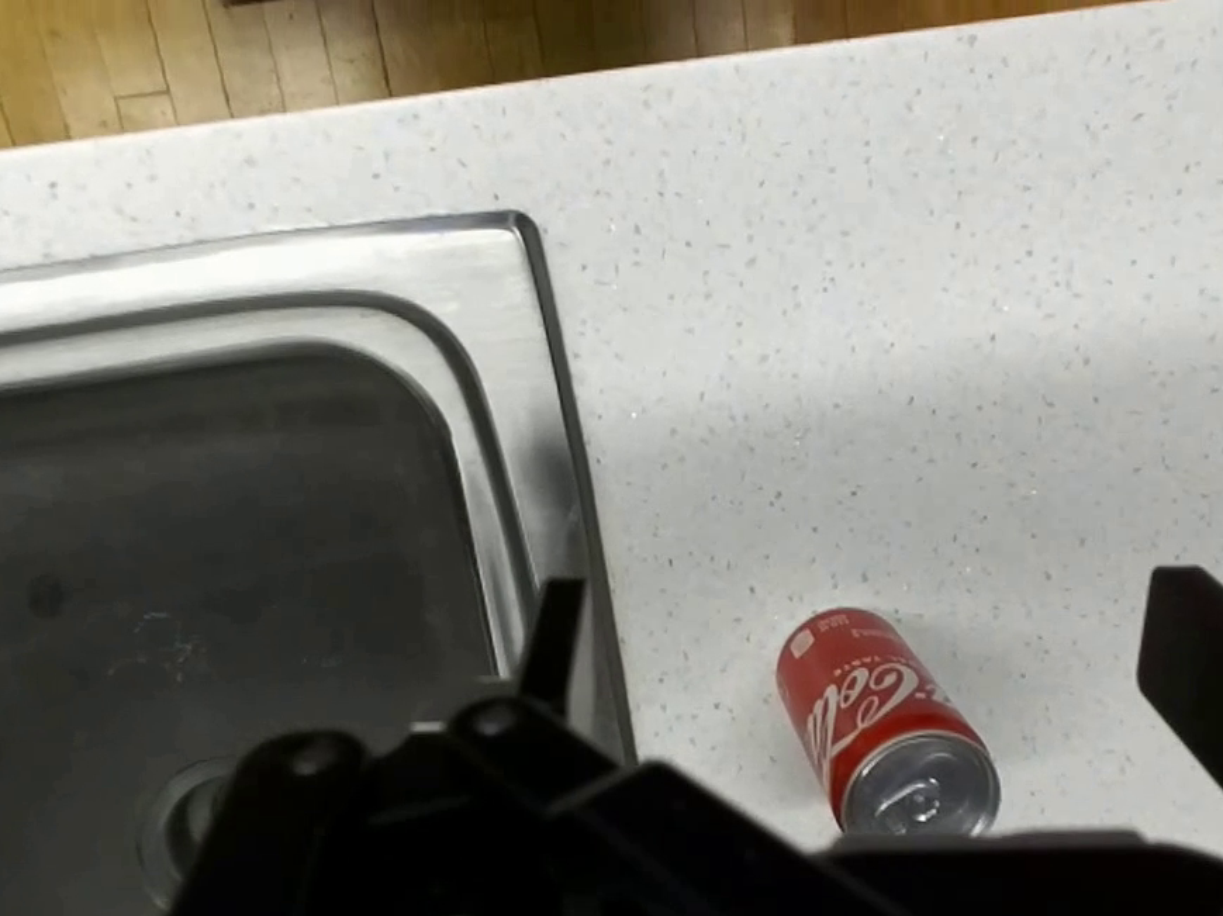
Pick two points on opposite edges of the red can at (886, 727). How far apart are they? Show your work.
True span ≈ 5.3 cm
Opposite edges: (810, 762), (948, 700)
Apparent span = √((948 − 810)² + (762 − 700)²) = 151 px
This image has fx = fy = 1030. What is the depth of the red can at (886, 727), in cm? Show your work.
Distance = focal length × true span ÷ apparent span = 1030 × 5.3 ÷ 151 = 36.2 cm
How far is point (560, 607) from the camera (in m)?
0.146
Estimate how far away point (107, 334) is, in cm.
37.2
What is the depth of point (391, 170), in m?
0.366
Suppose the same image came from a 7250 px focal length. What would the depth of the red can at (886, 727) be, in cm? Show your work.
Distance = focal length × true span ÷ apparent span = 7250 × 5.3 ÷ 151 = 254.5 cm
